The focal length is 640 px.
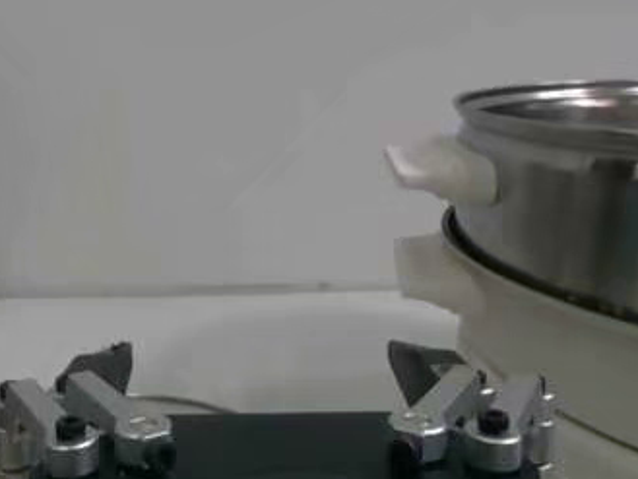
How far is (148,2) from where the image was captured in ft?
1.90

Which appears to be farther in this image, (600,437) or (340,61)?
(340,61)

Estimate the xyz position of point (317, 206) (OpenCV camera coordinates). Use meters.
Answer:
(-0.004, -0.034, 0.656)

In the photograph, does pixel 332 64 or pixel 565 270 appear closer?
pixel 565 270

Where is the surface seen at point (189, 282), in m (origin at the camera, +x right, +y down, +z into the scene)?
(-0.137, 0.044, 0.661)

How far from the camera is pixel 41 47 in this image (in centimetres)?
57.7

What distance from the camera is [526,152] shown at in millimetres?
291

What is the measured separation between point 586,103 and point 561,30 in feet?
0.72

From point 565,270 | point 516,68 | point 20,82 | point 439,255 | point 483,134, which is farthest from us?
point 516,68

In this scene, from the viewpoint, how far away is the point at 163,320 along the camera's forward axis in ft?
1.94

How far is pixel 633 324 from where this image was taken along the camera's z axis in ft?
0.85

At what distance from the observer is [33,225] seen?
627mm

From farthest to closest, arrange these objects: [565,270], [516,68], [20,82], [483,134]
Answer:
[516,68], [20,82], [483,134], [565,270]

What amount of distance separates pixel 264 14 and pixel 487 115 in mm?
351

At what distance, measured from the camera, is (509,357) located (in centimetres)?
31.3

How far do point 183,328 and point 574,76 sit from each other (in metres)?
0.45

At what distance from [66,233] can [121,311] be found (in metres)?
0.10

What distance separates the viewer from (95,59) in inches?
23.13

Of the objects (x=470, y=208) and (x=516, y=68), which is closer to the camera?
(x=470, y=208)

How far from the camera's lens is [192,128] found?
0.62 metres

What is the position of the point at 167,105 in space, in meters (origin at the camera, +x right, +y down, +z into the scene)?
(-0.149, -0.131, 0.609)

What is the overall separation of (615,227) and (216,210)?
0.44 m

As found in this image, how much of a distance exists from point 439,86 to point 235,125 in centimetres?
20.1
